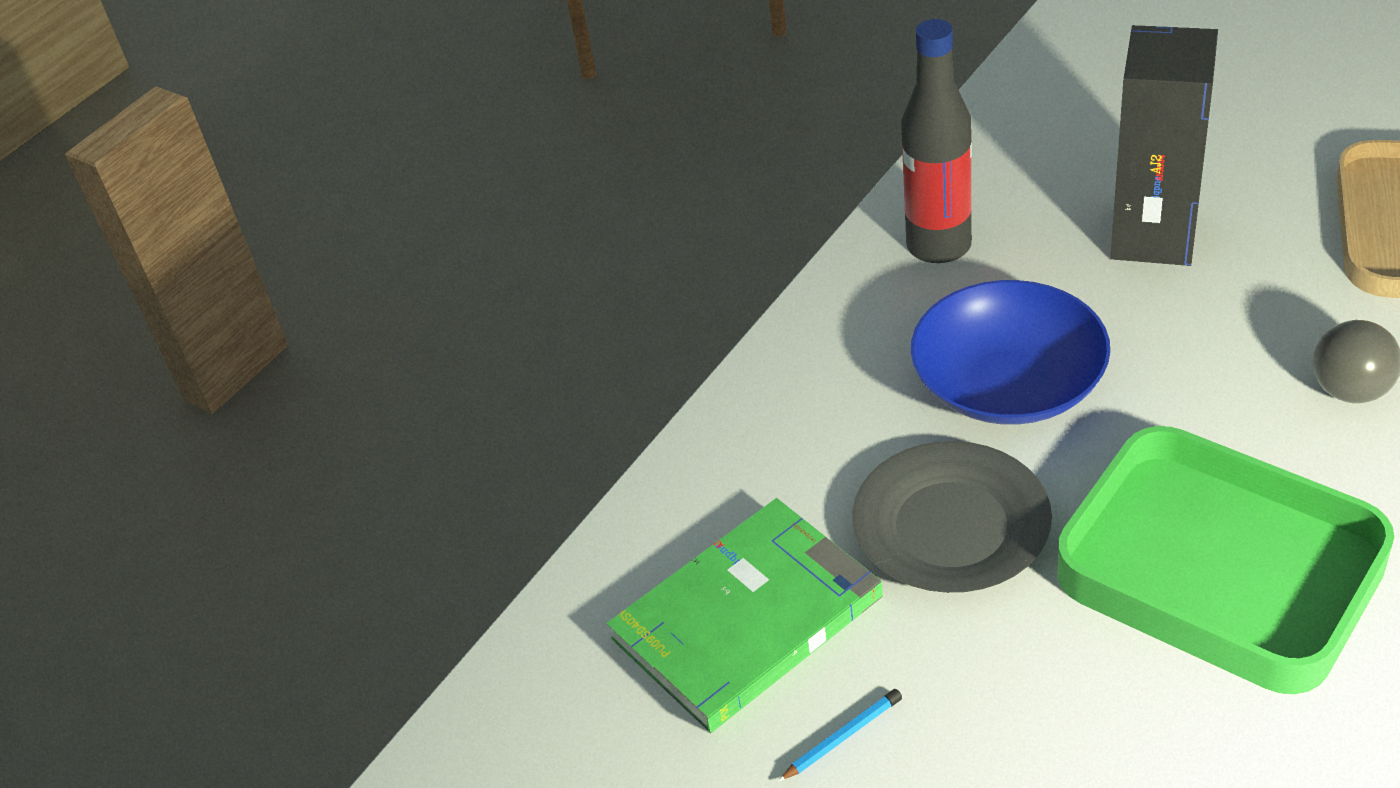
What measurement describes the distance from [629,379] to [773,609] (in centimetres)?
141.9

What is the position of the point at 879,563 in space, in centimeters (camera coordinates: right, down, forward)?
(13.7, 12.9, 128.1)

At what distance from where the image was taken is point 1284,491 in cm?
128.0

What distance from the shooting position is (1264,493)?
129.5 cm

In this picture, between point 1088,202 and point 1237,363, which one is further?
point 1088,202

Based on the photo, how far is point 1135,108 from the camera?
4.551 ft

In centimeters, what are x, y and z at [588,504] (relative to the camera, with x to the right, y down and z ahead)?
(-16.4, 16.3, 248.1)

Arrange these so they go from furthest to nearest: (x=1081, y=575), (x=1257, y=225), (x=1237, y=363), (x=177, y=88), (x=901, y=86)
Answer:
1. (x=177, y=88)
2. (x=901, y=86)
3. (x=1257, y=225)
4. (x=1237, y=363)
5. (x=1081, y=575)

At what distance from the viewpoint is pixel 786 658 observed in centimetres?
122.8

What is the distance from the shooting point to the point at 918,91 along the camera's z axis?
142.5 centimetres

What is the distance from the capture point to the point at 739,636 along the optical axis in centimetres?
124.4

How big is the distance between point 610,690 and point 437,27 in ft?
8.004

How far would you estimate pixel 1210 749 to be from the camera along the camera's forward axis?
1.155 meters

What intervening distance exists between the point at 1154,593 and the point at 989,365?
0.267m

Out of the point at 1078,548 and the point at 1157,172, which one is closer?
the point at 1078,548

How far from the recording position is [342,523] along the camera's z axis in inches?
98.92

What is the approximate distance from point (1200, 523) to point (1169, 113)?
34.3 cm
